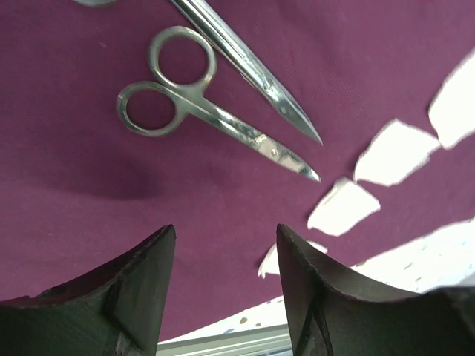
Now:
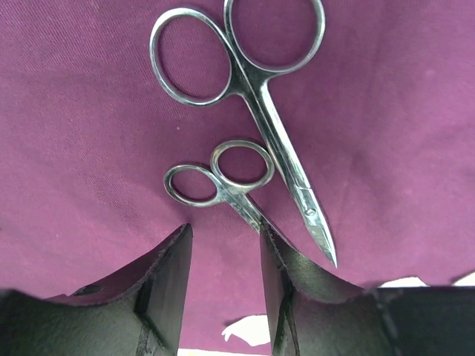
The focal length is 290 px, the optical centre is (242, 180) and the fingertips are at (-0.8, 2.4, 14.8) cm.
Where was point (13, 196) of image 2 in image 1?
out of view
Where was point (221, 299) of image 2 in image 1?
[238, 233]
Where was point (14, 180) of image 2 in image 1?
out of view
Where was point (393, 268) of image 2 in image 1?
[372, 120]
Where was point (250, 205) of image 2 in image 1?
[216, 109]
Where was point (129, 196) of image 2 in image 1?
[96, 153]
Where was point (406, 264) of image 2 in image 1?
[380, 109]
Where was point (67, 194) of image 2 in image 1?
[34, 177]
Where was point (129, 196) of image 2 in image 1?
[96, 152]
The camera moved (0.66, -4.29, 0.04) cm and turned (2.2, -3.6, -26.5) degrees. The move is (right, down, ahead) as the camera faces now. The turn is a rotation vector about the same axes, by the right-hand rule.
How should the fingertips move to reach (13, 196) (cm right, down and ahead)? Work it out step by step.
Match in image 1: out of view, so can't triangulate
Depth by eye ≈ 14.3 cm
Right of the camera = (x − centre x) × depth ÷ focal length = (13 − 242) × 14.3 ÷ 290 = -11.3 cm
Down from the camera = (y − centre y) × depth ÷ focal length = (196 − 180) × 14.3 ÷ 290 = 0.8 cm
From the fingertips = (right, down, depth) − fingertips = (-11.3, 0.8, 14.3) − (-0.8, 2.4, 14.8) = (-10.5, -1.6, -0.5) cm
Is that point where the fingertips would close? no
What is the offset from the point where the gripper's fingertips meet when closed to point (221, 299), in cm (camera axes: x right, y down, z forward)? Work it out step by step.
Match in image 1: (238, 233)
Lens distortion: small
With the camera's turn undone = (238, 233) rotated by (-2.2, 3.6, 26.5) degrees = (230, 241)
Parallax in y = 241 − 299 = -58 px
Pixels from centre = 241 − 180 = 61 px
Depth = (focal length × move down − pixels from centre × move ahead) ÷ parallax = (290 × (-4.29) − 61 × 0.04) ÷ (-58) = (-1244.1 − 2.44) ÷ (-58) = -1246.54 ÷ (-58) = 21.5 cm
Right of the camera = (x − centre x) × depth ÷ focal length = (221 − 242) × 21.5 ÷ 290 = -1.6 cm
Down from the camera = (y − centre y) × depth ÷ focal length = (299 − 180) × 21.5 ÷ 290 = 8.8 cm
From the fingertips = (right, down, depth) − fingertips = (-1.6, 8.8, 21.5) − (-0.8, 2.4, 14.8) = (-0.8, 6.4, 6.7) cm
Is that point where the fingertips would close? no
